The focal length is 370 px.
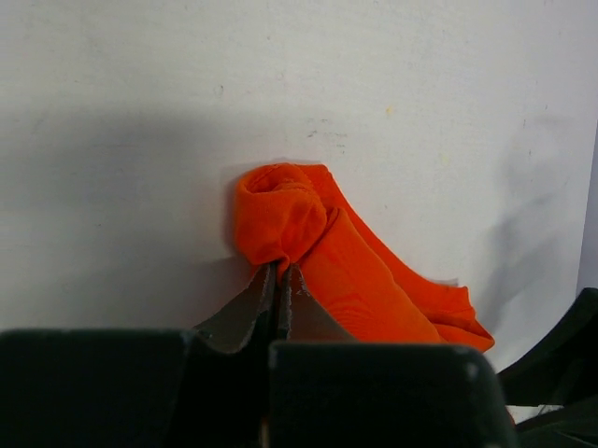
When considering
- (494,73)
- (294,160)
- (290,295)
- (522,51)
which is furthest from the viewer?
(522,51)

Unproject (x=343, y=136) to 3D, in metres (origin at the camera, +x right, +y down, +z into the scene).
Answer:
(0.024, -0.046, 0.188)

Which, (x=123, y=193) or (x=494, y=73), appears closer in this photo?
(x=123, y=193)

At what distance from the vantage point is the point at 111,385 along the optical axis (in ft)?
0.102

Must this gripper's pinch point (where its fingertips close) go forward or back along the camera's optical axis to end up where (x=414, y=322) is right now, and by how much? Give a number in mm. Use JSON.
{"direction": "forward", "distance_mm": 46}

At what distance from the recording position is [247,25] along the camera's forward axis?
0.144 metres

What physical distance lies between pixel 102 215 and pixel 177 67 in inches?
2.26

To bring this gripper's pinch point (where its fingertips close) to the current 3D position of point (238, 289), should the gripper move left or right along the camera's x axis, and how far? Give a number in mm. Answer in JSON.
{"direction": "left", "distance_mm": 20}

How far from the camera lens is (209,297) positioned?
5.88 inches

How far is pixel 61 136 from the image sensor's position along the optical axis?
10.9cm

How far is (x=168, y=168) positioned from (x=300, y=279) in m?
0.062

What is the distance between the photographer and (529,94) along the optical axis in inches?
13.59

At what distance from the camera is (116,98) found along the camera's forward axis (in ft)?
0.385

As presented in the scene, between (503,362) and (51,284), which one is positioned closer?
(51,284)

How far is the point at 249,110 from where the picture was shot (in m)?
0.150

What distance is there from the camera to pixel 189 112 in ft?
0.438

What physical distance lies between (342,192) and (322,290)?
54 mm

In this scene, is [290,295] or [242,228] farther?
[242,228]

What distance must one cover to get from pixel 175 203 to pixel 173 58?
0.051 metres

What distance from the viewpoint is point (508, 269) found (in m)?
0.370

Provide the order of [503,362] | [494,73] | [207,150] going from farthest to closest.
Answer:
[503,362]
[494,73]
[207,150]

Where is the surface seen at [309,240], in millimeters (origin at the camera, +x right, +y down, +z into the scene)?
(6, 6, 167)

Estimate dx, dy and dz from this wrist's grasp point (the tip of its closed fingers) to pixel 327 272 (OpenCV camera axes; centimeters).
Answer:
(2.0, 0.4, 2.3)

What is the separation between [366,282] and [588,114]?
0.508m

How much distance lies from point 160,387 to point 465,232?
0.301m

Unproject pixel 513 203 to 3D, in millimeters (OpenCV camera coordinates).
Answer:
(211, -22, 354)

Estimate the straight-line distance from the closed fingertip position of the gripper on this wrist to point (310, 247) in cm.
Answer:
2.6
